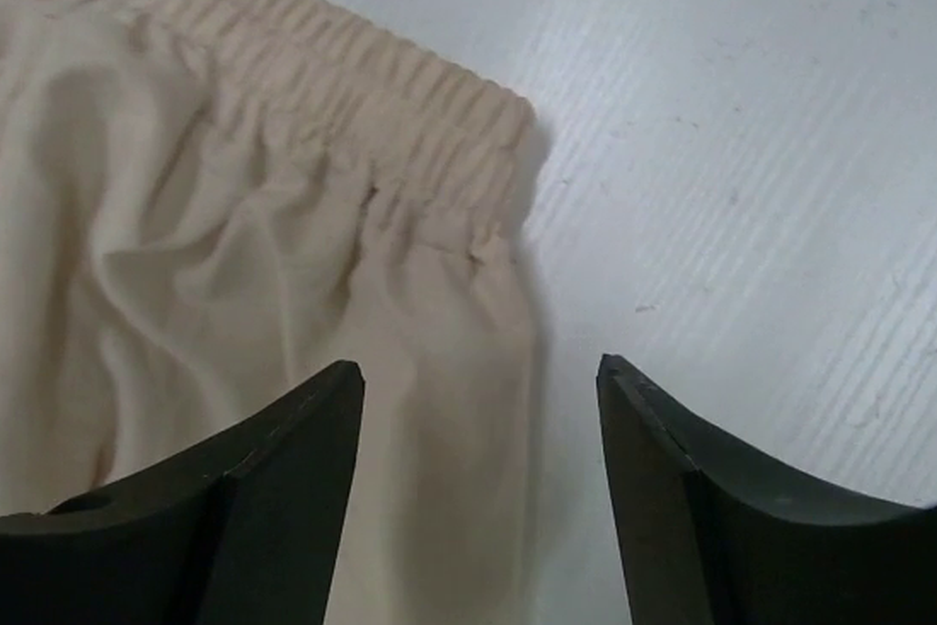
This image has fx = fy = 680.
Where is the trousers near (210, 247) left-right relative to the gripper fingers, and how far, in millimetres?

85 millimetres to the left or so.

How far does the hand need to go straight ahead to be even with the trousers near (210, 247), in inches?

Estimated 2.4 inches.

